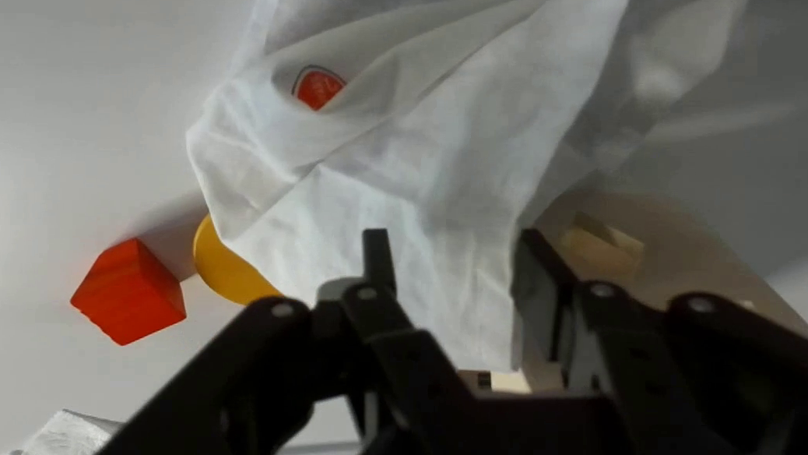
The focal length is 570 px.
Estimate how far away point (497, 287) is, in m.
0.17
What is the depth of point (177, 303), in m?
0.30
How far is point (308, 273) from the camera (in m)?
0.22
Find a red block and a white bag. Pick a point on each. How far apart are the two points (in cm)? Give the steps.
Red block: at (130, 296), depth: about 28.3 cm
White bag: at (437, 89), depth: about 18.5 cm
Offset in the image plane: about 16.1 cm
Depth offset = 28.3 - 18.5 = 9.8 cm
Distance = sqrt(offset in the image plane^2 + depth offset^2) = sqrt(16.1^2 + 9.8^2) = 18.8 cm
